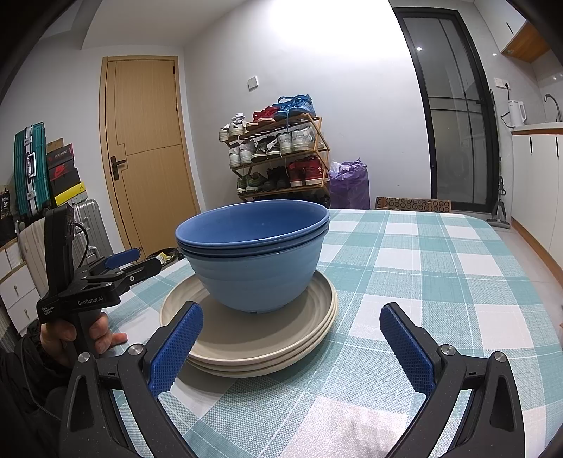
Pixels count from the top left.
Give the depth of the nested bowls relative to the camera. 15.8 cm.
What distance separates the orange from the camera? Not in view.
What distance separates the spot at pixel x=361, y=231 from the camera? 46.5 cm.
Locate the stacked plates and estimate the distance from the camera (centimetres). x=253, y=338, 19.7 cm
